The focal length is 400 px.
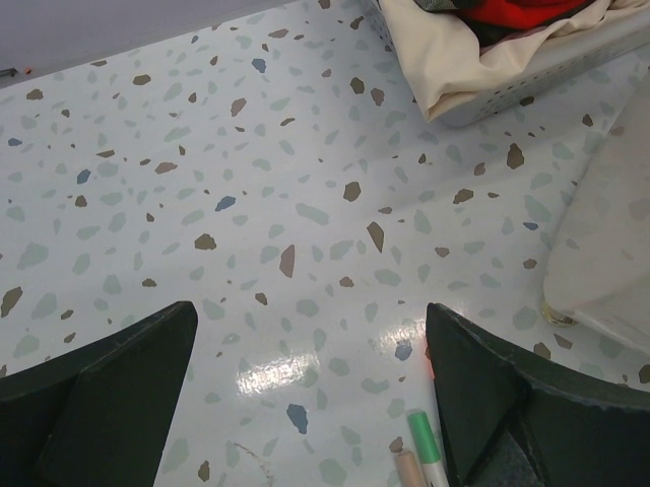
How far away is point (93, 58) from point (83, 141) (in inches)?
4.38

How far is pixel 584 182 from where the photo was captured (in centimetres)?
30.8

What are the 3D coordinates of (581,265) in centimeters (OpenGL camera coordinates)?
(18.4, -1.4, -28.9)

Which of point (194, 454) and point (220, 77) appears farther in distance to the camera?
point (220, 77)

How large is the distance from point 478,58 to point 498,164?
131 mm

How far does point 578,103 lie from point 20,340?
512 millimetres

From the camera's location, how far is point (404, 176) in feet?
1.104

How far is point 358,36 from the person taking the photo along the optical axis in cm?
39.6

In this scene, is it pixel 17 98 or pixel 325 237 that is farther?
pixel 17 98

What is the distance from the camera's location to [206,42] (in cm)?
41.3

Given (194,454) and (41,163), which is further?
(41,163)

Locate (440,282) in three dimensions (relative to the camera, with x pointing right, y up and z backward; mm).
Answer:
(83, -27, -302)

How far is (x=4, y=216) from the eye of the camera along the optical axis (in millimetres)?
361

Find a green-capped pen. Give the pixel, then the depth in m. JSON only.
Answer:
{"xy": [426, 441], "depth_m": 0.259}

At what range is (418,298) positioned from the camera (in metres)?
0.299

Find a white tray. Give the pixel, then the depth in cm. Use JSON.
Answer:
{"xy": [528, 71], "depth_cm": 23.8}

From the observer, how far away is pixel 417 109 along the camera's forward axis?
359 mm

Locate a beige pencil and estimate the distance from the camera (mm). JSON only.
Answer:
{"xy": [408, 470], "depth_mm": 255}

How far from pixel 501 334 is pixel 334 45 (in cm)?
31.1

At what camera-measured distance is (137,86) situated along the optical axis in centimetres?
40.1
